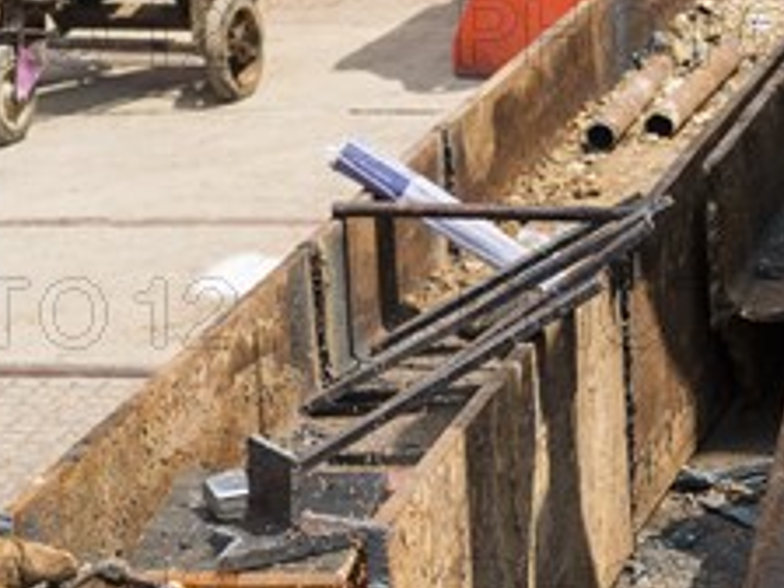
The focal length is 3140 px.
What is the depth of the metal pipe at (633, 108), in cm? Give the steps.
Opposite edges: (666, 54), (591, 153)
Actual span ≈ 32.6 cm
Span in pixels = sqrt((666 - 591)^2 + (153 - 54)^2) = 124 px
Depth = focal length * actual span / span in pixels = 3140 * 32.6 / 124 = 825.5 cm
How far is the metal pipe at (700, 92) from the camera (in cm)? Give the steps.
Opposite edges: (648, 134), (740, 42)
Actual span ≈ 35.5 cm
Span in pixels = sqrt((740 - 648)^2 + (134 - 42)^2) = 130 px
Depth = focal length * actual span / span in pixels = 3140 * 35.5 / 130 = 857.5 cm
